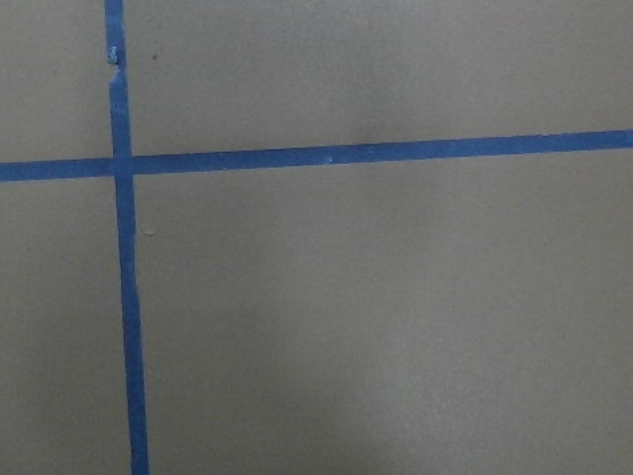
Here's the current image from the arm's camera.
Q: Distance of the spot at (315, 282) from the lens? Answer in a sentence.
A: The depth of the spot at (315, 282) is 340 millimetres.
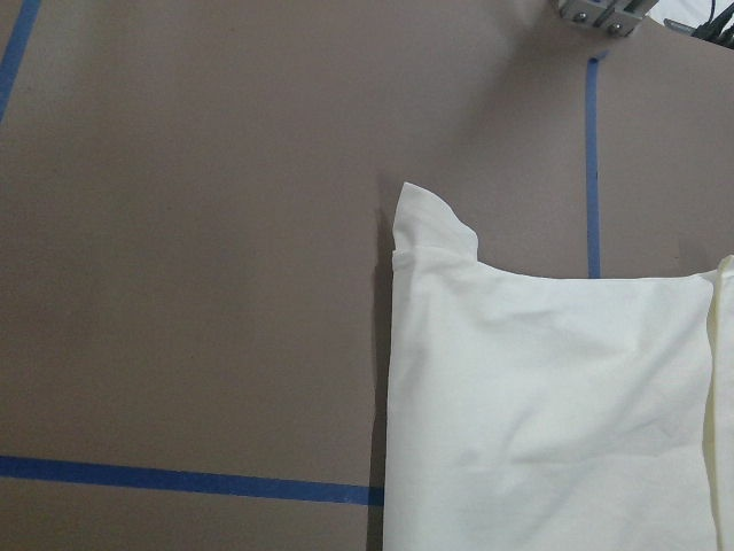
Q: Distance of the spot at (219, 262) from the lens? Answer in a sentence.
A: The depth of the spot at (219, 262) is 316 millimetres.
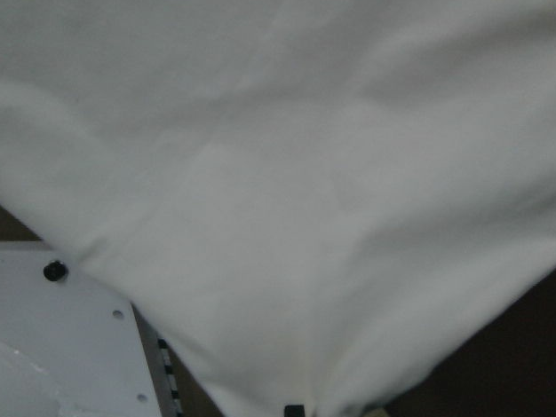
Q: Distance of the spot at (5, 265) from the lens? Answer in a sentence.
A: The depth of the spot at (5, 265) is 272 millimetres.
